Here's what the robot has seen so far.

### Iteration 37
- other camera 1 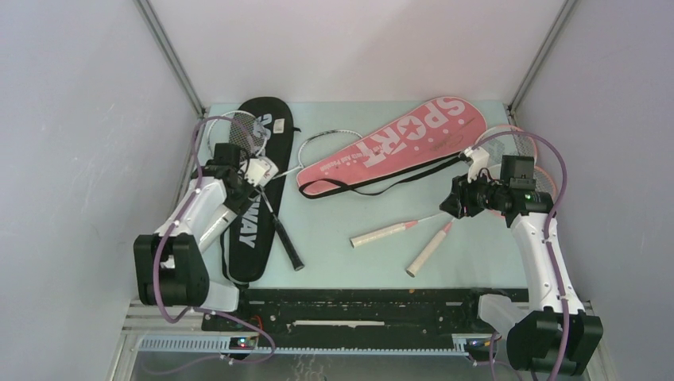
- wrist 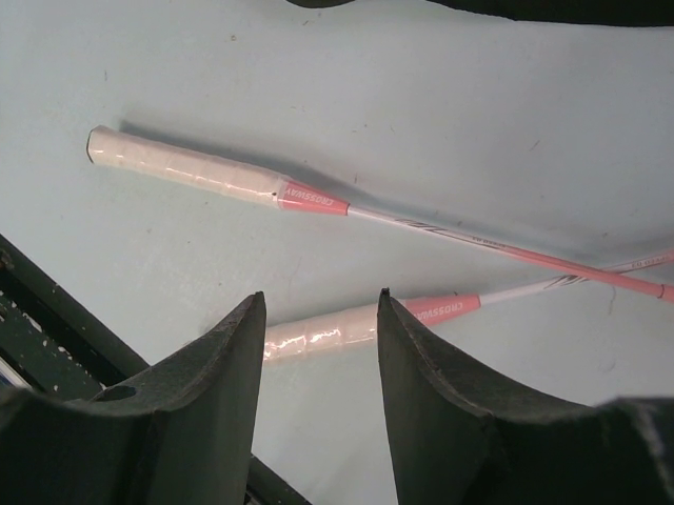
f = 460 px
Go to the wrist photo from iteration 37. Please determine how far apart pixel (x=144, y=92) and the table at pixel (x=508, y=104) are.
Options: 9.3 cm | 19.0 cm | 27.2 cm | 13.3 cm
27.2 cm

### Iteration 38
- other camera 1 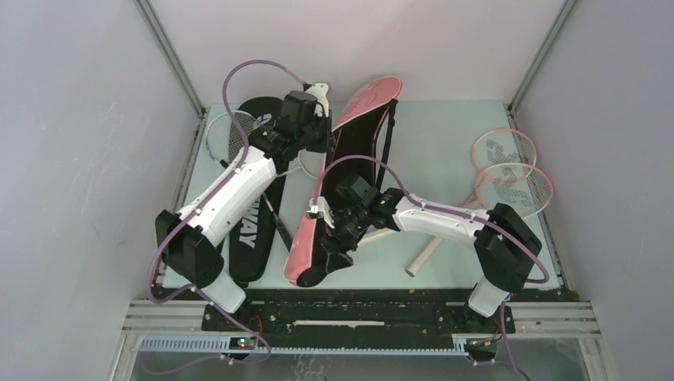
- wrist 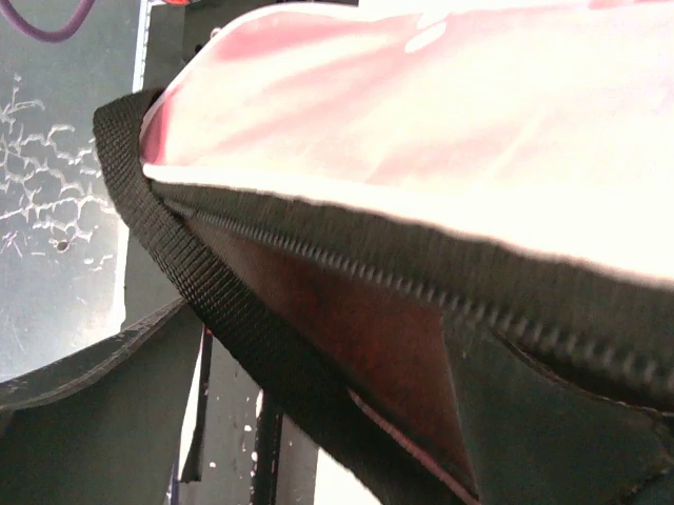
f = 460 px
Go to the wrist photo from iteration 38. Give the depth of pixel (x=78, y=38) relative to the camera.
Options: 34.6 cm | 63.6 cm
34.6 cm
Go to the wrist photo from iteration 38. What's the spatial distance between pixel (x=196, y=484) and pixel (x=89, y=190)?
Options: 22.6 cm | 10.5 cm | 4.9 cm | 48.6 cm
22.6 cm
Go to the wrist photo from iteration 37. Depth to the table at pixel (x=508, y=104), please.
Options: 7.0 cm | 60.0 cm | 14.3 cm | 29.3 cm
29.3 cm
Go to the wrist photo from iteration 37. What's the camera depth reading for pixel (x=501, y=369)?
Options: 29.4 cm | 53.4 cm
29.4 cm
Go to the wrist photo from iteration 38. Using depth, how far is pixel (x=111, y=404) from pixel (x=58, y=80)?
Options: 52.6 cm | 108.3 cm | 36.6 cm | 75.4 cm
36.6 cm
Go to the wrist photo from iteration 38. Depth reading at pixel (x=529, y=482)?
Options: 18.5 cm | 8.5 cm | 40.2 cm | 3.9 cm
8.5 cm
